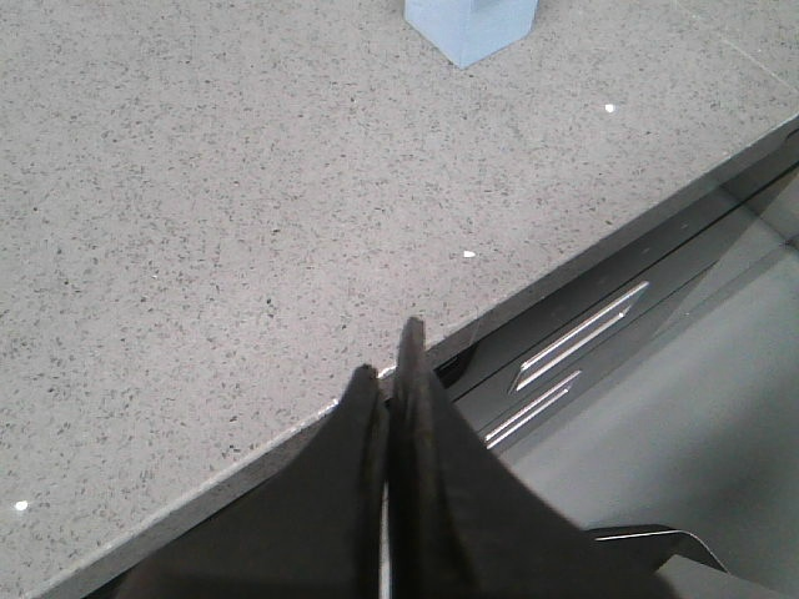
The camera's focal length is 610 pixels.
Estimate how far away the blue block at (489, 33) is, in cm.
39.7
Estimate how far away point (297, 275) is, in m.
0.31
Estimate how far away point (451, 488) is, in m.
0.07
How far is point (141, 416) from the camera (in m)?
0.27
